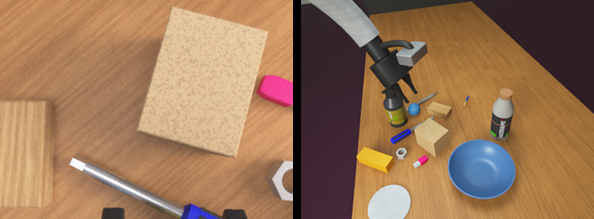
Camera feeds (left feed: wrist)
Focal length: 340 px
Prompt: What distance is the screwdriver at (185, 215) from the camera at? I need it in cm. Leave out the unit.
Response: 21.8

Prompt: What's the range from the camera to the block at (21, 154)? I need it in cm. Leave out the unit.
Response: 21.6

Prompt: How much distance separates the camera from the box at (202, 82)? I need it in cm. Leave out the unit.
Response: 18.3

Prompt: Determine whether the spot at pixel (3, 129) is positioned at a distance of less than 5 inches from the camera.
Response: no

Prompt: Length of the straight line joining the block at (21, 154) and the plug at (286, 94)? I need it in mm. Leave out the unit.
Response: 180

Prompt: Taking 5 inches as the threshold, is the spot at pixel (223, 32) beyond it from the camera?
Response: yes

